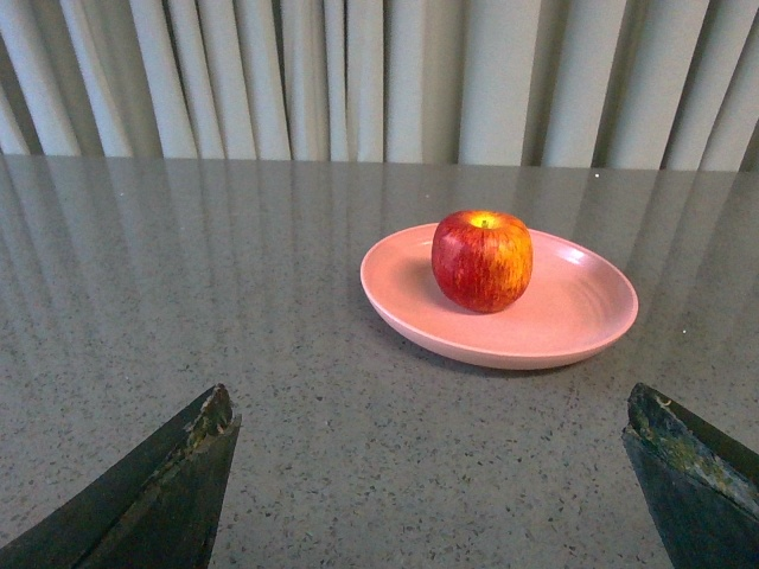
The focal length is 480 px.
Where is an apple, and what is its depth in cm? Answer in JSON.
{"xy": [483, 262], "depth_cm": 30.9}
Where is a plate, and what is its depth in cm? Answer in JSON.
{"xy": [569, 321], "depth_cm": 33.2}
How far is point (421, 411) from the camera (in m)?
0.26
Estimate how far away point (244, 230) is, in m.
0.48
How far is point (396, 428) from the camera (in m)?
0.25
